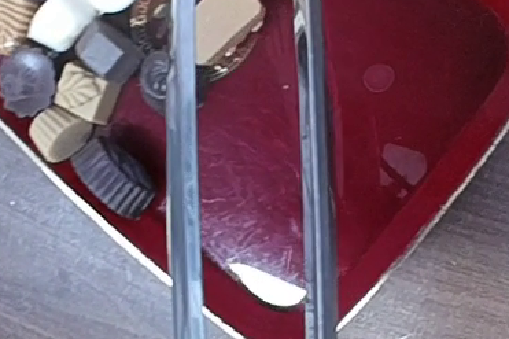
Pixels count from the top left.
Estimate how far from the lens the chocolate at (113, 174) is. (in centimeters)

17.0

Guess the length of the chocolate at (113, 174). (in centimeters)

3.4

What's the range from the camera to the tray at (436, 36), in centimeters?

16.4

